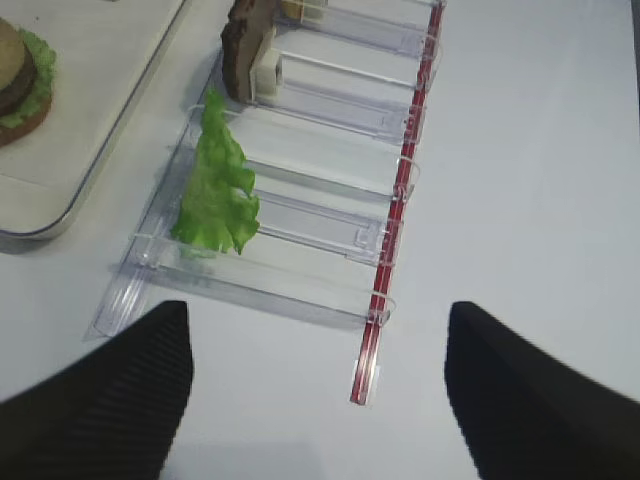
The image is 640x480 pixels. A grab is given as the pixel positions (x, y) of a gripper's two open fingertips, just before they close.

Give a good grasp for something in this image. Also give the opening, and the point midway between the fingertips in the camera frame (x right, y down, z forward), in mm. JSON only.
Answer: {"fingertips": [[172, 184], [274, 154]], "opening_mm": 66, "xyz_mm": [-61, -35, 303]}

